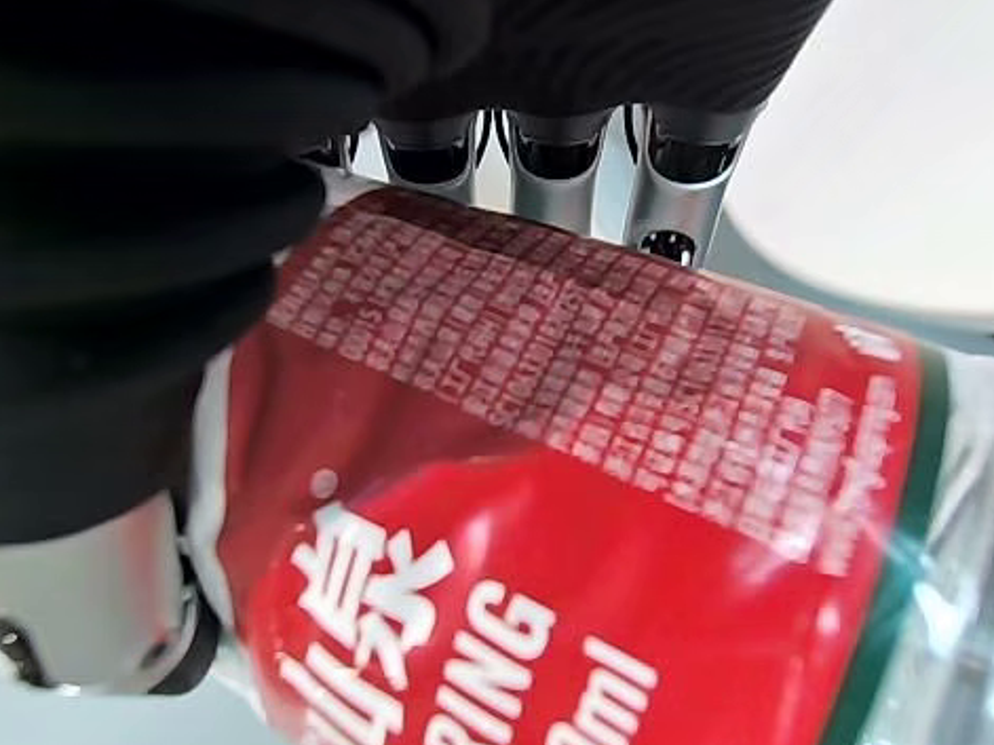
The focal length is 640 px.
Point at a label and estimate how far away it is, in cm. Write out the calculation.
Position in the image: (568, 499)
Endpoints: (227, 458), (865, 618)
Size in the image = √((865 − 227)² + (618 − 458)²) = 658 px
True size ≈ 7.5 cm
Depth = focal length × true size / size in the image = 640 × 7.5 / 658 = 7.3 cm
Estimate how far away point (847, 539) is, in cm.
6.9
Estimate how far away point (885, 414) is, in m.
0.076
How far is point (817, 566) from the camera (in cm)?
6.8
